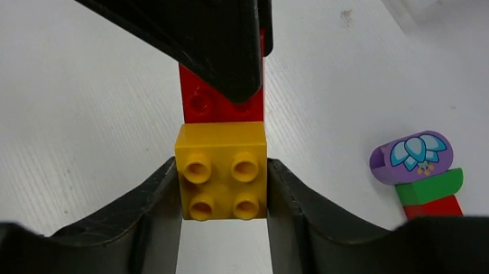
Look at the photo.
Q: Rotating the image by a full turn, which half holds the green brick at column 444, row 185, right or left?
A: right
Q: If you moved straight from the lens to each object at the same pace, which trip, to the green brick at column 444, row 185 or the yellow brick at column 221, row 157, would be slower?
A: the green brick
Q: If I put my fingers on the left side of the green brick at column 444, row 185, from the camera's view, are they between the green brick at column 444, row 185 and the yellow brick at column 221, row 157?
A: yes
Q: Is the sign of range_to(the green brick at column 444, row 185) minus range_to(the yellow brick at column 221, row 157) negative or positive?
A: positive
